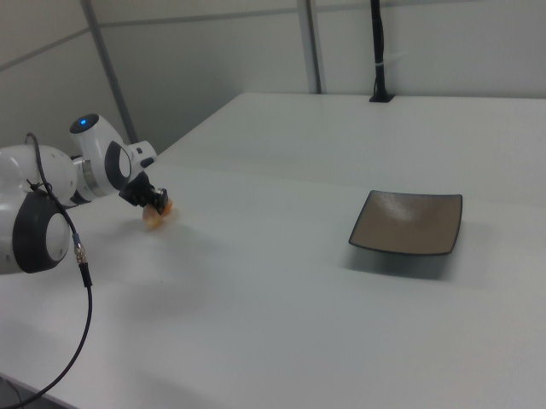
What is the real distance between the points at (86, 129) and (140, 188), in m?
0.221
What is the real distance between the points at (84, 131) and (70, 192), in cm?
25.4
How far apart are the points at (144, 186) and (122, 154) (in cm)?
16.4
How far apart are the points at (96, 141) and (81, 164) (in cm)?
5.8
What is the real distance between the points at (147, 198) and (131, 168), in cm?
12.7
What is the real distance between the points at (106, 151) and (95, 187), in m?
0.082
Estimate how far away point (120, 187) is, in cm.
111.6
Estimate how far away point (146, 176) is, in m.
1.287
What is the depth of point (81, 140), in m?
1.099
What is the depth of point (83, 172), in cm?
108.4
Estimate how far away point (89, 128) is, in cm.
110.0
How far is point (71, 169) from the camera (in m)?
0.884
